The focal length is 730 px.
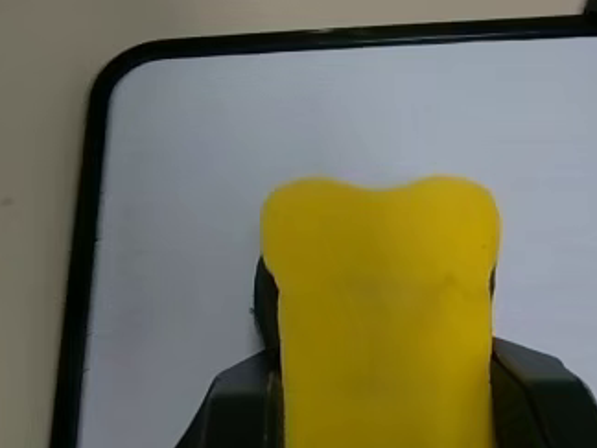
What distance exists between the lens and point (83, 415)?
0.11 m

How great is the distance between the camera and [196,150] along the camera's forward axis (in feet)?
0.42

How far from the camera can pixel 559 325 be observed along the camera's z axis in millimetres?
110

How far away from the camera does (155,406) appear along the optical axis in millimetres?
106

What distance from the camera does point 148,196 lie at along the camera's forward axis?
12.5 cm

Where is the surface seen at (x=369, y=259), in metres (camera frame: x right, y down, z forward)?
(0.009, 0.005, 0.094)

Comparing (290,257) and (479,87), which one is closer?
(290,257)

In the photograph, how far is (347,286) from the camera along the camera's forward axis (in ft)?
0.30

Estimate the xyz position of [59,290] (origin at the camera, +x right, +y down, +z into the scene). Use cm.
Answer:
(-3.9, 1.1, 11.8)

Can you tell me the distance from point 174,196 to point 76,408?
3.8 centimetres

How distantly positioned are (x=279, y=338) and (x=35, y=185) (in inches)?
2.20

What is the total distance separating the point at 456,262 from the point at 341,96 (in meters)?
0.05

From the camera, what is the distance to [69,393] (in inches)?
4.26

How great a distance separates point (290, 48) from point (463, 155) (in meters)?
0.04

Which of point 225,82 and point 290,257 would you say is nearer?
point 290,257

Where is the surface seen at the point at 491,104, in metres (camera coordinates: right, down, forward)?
(0.034, -0.021, 0.131)

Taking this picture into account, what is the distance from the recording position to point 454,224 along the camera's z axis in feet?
0.32

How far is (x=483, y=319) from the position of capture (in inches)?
3.59
